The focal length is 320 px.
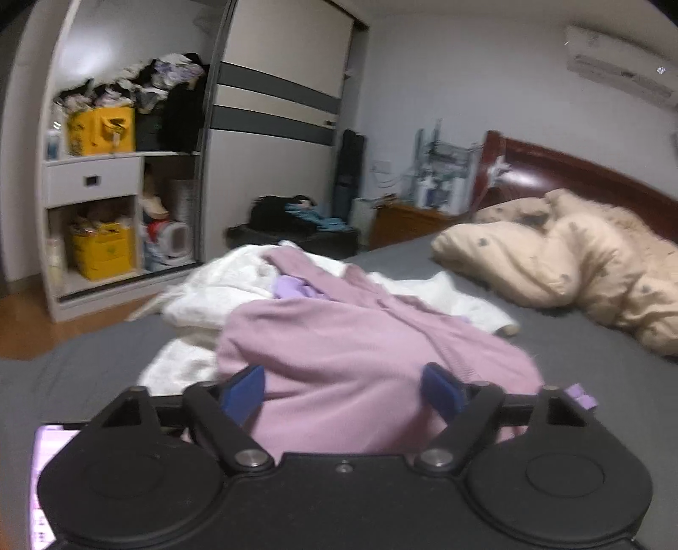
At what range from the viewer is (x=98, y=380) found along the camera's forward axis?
219 mm

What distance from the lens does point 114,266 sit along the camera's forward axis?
4.462ft

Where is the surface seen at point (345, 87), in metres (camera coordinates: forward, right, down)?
(2.096, -0.009, -1.596)

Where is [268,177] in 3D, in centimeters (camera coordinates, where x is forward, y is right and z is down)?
(180.6, -47.8, -69.7)

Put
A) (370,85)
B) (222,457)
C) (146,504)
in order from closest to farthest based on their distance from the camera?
1. (146,504)
2. (222,457)
3. (370,85)

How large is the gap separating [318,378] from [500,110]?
2.161 metres

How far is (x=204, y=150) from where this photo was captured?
1401 mm

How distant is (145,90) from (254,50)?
0.637 meters

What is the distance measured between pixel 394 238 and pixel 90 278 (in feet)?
5.864

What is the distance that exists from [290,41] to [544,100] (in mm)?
1643

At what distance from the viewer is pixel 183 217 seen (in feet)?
5.403

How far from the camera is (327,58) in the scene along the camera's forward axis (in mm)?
1770

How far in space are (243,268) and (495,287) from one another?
1.663 feet

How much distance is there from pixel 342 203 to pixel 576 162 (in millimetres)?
1678

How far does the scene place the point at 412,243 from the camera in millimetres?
923

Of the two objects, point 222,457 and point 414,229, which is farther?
point 414,229

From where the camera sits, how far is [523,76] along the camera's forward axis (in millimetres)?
1453

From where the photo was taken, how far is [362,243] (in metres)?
2.141

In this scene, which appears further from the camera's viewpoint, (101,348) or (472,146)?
(472,146)

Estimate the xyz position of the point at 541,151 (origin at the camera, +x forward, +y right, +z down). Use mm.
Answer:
(1500, 1183, -843)

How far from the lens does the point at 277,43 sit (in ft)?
4.628

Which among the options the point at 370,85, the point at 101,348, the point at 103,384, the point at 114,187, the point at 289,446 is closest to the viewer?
the point at 289,446

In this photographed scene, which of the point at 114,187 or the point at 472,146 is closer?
the point at 114,187
